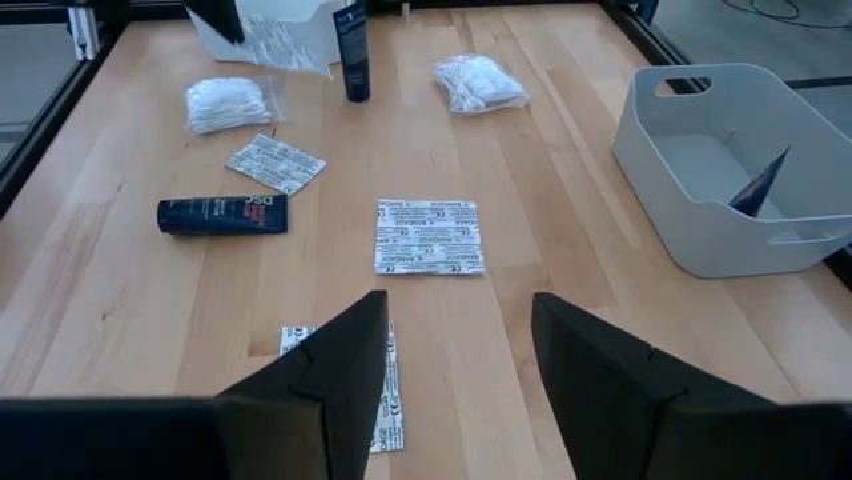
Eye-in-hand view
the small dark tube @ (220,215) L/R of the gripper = left
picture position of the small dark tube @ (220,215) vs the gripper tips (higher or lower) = higher
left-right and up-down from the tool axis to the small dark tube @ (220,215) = 183 millimeters to the left, 54 millimeters down
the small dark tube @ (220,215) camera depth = 365 millimeters
